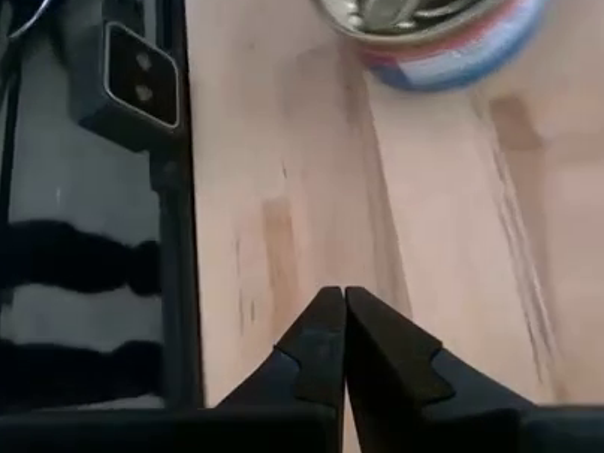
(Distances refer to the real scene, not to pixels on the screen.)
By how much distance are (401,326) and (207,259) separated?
155mm

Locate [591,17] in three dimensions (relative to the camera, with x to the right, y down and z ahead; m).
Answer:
(0.104, -0.075, 0.172)

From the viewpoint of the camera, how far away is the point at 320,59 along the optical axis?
0.22 m

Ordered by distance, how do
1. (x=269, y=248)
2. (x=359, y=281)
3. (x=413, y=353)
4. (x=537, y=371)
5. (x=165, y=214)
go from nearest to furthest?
(x=413, y=353)
(x=537, y=371)
(x=359, y=281)
(x=269, y=248)
(x=165, y=214)

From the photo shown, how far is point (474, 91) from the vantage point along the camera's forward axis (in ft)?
0.61

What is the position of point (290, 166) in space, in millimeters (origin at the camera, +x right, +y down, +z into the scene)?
(-5, -27, 216)

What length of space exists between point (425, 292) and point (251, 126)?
11.4 centimetres

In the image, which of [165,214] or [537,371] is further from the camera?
[165,214]

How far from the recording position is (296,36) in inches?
9.19

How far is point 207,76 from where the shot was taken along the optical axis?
0.836 feet

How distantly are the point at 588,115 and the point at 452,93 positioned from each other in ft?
0.16

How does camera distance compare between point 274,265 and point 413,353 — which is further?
point 274,265

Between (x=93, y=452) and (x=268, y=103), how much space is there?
8.24 inches

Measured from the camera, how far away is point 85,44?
8.62 inches

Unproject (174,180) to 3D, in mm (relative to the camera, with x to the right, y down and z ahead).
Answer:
(-64, -23, 244)

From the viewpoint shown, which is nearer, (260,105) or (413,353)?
(413,353)

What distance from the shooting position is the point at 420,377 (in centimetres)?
6.5

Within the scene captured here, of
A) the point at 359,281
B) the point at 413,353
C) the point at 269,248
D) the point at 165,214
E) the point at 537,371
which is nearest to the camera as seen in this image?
the point at 413,353

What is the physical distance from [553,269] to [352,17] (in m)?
0.11

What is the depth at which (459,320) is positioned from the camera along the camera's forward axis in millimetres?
168

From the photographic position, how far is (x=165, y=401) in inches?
8.47

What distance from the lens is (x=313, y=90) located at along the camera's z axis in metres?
0.22

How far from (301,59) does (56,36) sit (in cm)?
196.8
